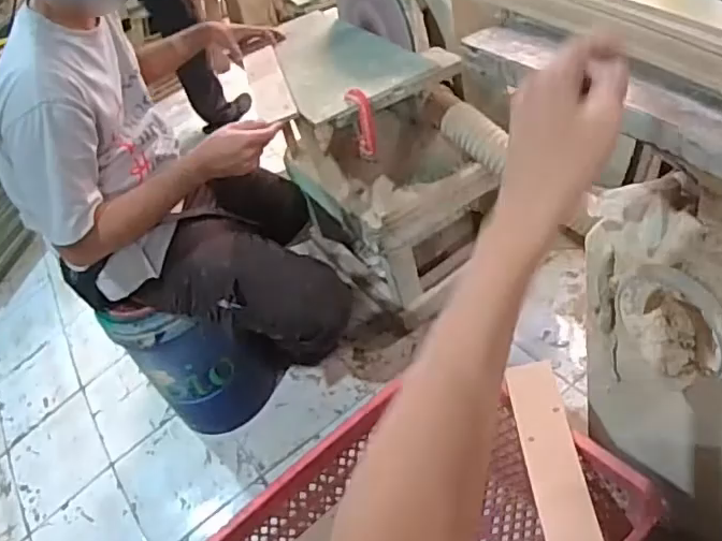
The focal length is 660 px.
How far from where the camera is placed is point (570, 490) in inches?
28.94

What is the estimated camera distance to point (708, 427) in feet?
2.340

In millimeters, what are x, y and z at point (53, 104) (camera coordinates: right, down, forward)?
(-446, -218, 825)

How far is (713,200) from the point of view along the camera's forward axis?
1.986 ft

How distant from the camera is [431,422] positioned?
34.3cm

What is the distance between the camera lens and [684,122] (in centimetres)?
47.1

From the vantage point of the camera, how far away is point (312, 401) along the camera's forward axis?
1.392 m

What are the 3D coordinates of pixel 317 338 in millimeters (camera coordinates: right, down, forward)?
(-75, 111, 1105)

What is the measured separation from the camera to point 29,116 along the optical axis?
831mm

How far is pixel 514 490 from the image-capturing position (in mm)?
1091

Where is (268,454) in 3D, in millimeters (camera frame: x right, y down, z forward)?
(-211, 368, 1337)

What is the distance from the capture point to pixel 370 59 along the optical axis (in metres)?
1.141
